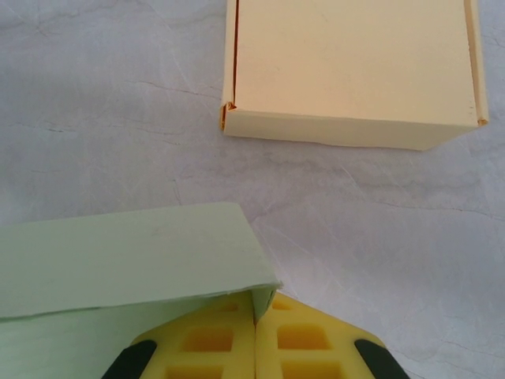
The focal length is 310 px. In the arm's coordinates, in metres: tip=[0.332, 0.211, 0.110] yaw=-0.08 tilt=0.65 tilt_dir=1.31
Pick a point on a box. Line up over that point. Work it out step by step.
Box: pixel (360, 73)
Spot straight below the gripper: (232, 276)
Error right in the picture ≈ 0.069 m
Error up in the picture ≈ 0.112 m
Picture right, in the arm's axes = (cos(yaw), sin(yaw)) = (cos(-0.08), sin(-0.08)) = (0.997, -0.080)
Picture up, in the arm's axes = (-sin(yaw), cos(yaw)) = (0.080, 0.997)
Move = error right × picture right + error up × picture up = 0.069 × (0.997, -0.080) + 0.112 × (0.080, 0.997) = (0.078, 0.106) m
Target = tip + move = (0.332, 0.211) + (0.078, 0.106) = (0.410, 0.317) m
Length of the move = √(0.078² + 0.106²) = 0.132 m
Lined up before moving (within 0.02 m)? 0.132 ≥ 0.02, so no
